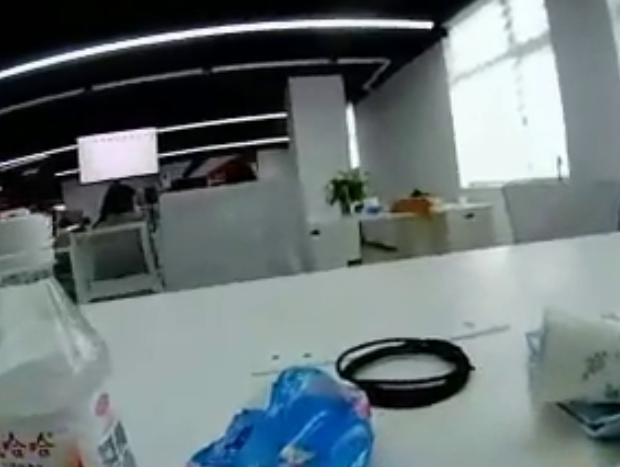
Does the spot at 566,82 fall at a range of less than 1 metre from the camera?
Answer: no
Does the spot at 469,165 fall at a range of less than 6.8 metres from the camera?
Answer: yes
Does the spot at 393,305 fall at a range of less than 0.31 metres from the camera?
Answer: no
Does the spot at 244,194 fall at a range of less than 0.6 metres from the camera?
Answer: no
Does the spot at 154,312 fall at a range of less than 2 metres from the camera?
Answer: yes
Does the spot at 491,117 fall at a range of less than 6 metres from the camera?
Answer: yes
